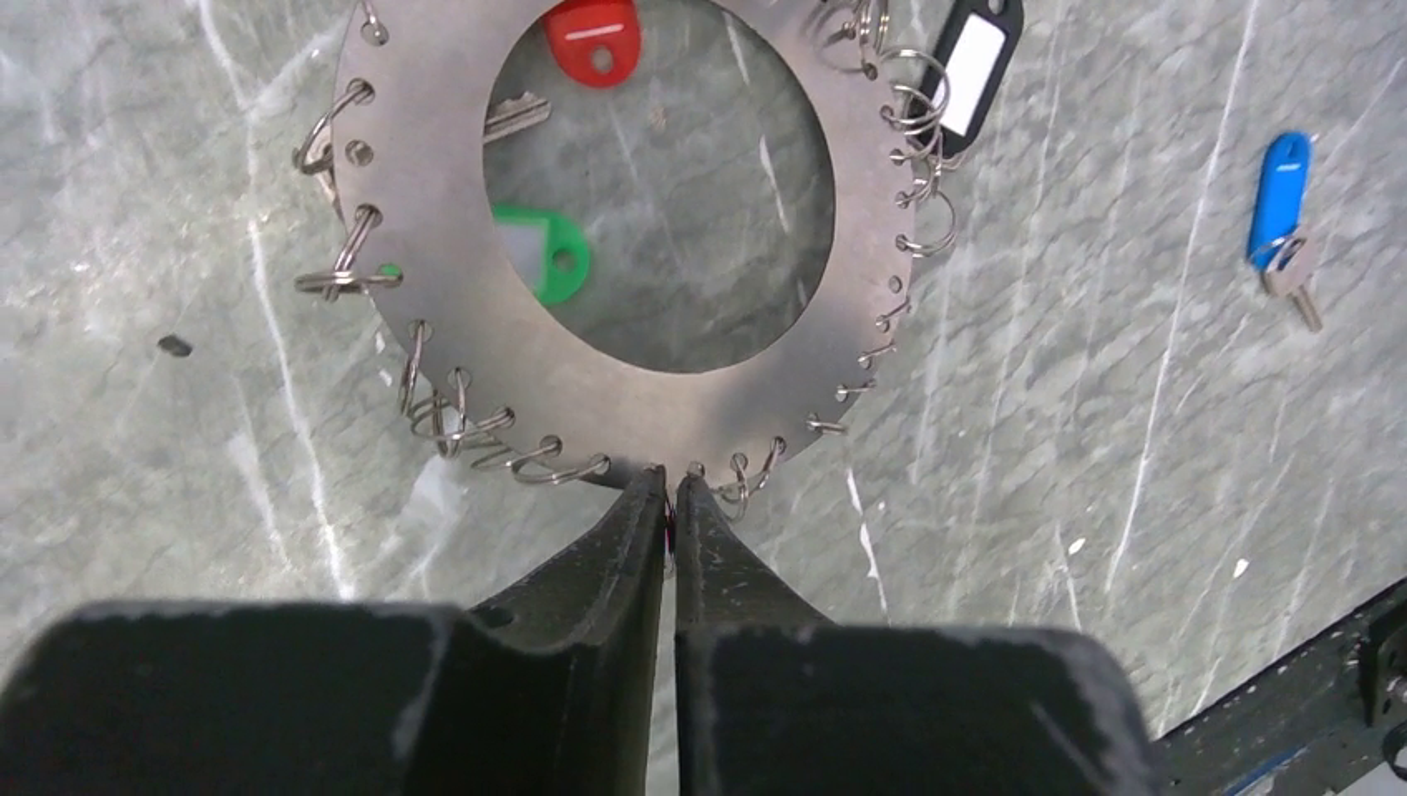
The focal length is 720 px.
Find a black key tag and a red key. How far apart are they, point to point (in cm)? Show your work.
Black key tag: at (974, 50), depth ~ 19.8 cm
Red key: at (593, 33), depth ~ 16.1 cm
Offset across the image ~ 10.2 cm
Depth offset = 19.8 - 16.1 = 3.7 cm
Distance = sqrt(offset across the image**2 + depth offset**2) = sqrt(10.2**2 + 3.7**2) = 10.9 cm
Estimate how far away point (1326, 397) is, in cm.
30.5
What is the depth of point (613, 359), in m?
0.19
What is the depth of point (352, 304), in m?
0.17
